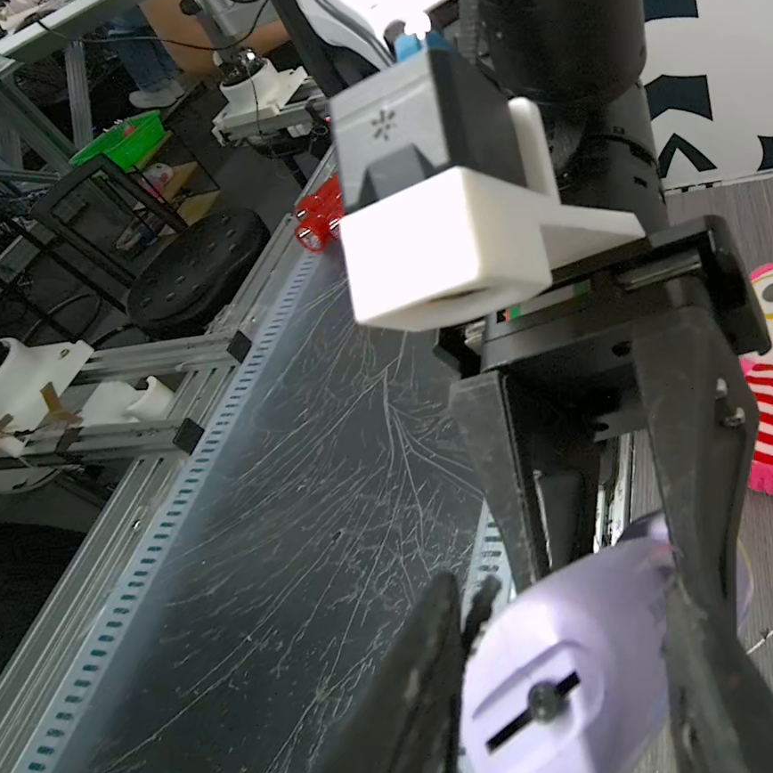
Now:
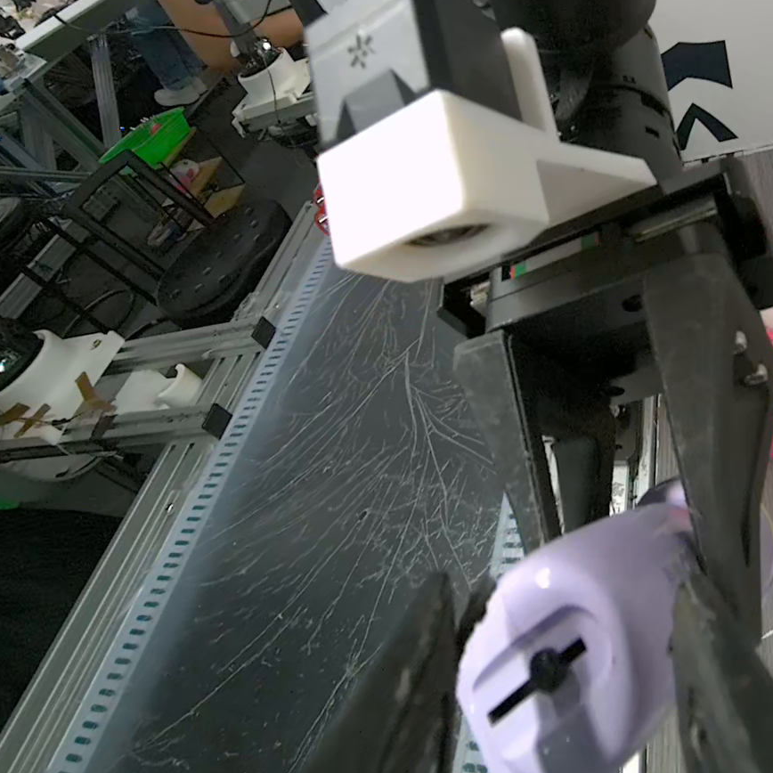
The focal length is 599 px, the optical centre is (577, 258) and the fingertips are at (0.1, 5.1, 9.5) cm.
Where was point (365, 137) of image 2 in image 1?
[386, 204]
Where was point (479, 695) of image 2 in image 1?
[479, 723]
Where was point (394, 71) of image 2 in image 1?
[415, 145]
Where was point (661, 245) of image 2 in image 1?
[649, 296]
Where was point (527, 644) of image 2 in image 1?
[526, 675]
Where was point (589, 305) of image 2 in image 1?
[580, 349]
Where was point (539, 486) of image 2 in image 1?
[529, 522]
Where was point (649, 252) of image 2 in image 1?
[638, 302]
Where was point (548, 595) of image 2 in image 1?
[545, 630]
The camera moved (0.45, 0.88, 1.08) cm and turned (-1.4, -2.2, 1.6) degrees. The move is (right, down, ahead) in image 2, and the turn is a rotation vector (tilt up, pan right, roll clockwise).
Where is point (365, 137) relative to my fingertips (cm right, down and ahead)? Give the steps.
Same point in image 1: (386, 204)
Lens distortion: small
Corrected for the turn = (386, 204) rotated by (1.4, 2.2, -1.6) degrees = (409, 195)
Disparity in y = 195 - 137 = 58 px
Pixels from centre = 195 - 258 = -63 px
Depth = (focal length · move down - pixels from centre · move ahead) / disparity = (599 · 0.88 - (-63) · 1.08) / 58 = (527.12 - (-68.04)) / 58 = 595.16 / 58 = 10.3 cm
Right of the camera ≈ -3.6 cm
Down from the camera ≈ -1.9 cm
From the fingertips = (right, down, depth) - fingertips = (-3.6, -1.9, 10.3) - (0.1, 5.1, 9.5) = (-3.7, -7.0, 0.8) cm
Would closing now pinch that exact spot? no
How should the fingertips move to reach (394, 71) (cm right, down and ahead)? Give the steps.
Same point in image 1: (415, 145)
Lens distortion: small
Corrected for the turn = (415, 145) rotated by (1.4, 2.2, -1.6) degrees = (435, 135)
Disparity in y = 135 - 71 = 64 px
Pixels from centre = 135 - 258 = -123 px
Depth = (focal length · move down - pixels from centre · move ahead) / disparity = (599 · 0.88 - (-123) · 1.08) / 64 = (527.12 - (-132.84)) / 64 = 659.96 / 64 = 10.3 cm
Right of the camera ≈ -3.2 cm
Down from the camera ≈ -3.0 cm
From the fingertips = (right, down, depth) - fingertips = (-3.2, -3.0, 10.3) - (0.1, 5.1, 9.5) = (-3.3, -8.1, 0.8) cm
Would closing now pinch that exact spot? no
